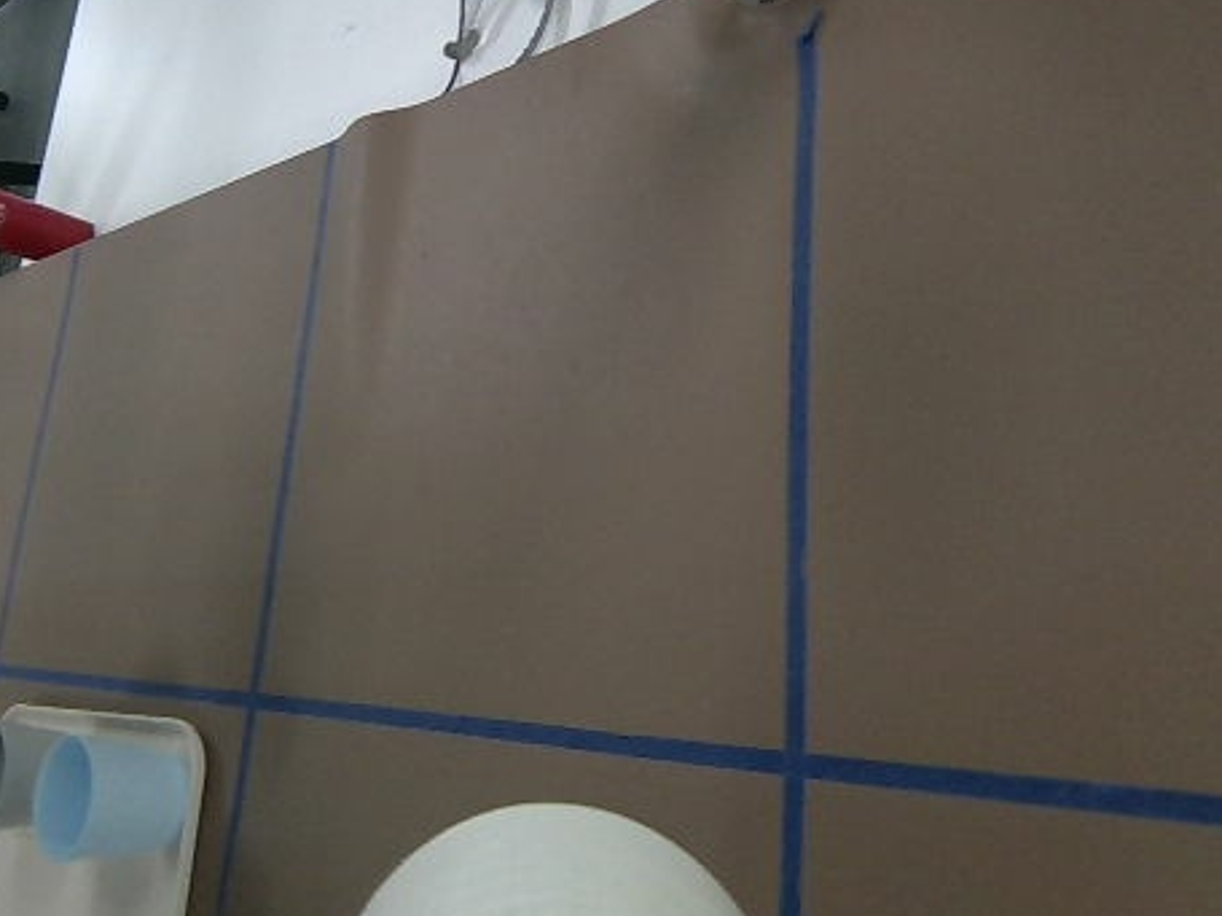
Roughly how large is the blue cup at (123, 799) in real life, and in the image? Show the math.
Physical size ≈ 9.9 cm
Edges: (36, 799), (189, 799)
Size in pixels = 189 − 36 = 153 px
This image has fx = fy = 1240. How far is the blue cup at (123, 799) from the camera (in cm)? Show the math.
Depth = focal length × physical size ÷ size in pixels = 1240 × 9.9 ÷ 153 = 80.2 cm
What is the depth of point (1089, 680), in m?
0.449
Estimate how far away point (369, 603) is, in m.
0.751
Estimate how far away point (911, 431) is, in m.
0.525
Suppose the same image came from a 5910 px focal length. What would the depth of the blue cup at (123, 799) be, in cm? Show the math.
Depth = focal length × physical size ÷ size in pixels = 5910 × 9.9 ÷ 153 = 382.4 cm
